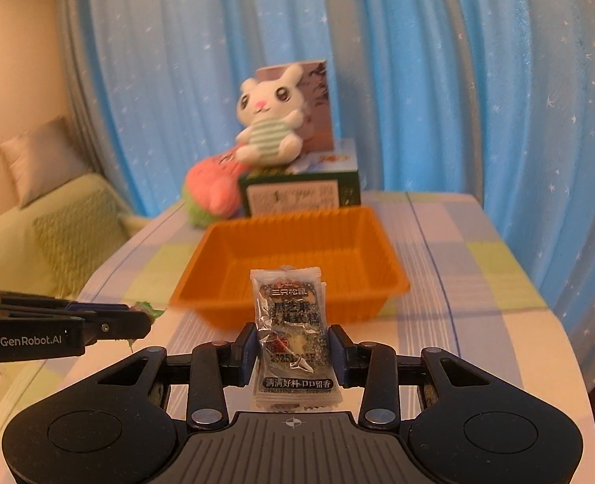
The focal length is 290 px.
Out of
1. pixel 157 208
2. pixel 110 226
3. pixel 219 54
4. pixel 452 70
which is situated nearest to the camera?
pixel 452 70

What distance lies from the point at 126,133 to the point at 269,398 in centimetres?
142.9

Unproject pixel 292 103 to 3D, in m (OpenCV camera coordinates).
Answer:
(-0.008, -0.237, 0.469)

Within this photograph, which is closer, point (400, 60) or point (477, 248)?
point (477, 248)

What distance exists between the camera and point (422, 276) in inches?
16.21

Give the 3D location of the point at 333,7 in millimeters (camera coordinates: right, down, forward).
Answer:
(84, -536, 515)

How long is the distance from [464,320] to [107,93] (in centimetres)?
154.0

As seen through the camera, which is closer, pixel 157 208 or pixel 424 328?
pixel 424 328

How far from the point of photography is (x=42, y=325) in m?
0.09

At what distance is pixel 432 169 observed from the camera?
28.80 inches

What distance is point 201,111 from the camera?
87.8 cm

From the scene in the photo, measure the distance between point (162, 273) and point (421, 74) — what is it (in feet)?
2.48

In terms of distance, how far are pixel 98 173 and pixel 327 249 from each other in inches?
57.09

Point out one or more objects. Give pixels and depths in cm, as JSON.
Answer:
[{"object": "green sofa", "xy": [49, 240], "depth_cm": 92.2}]

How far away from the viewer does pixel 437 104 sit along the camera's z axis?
0.63 metres

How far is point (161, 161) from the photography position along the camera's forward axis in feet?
3.87

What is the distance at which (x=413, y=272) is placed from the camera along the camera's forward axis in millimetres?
424

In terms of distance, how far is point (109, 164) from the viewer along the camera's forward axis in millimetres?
1274
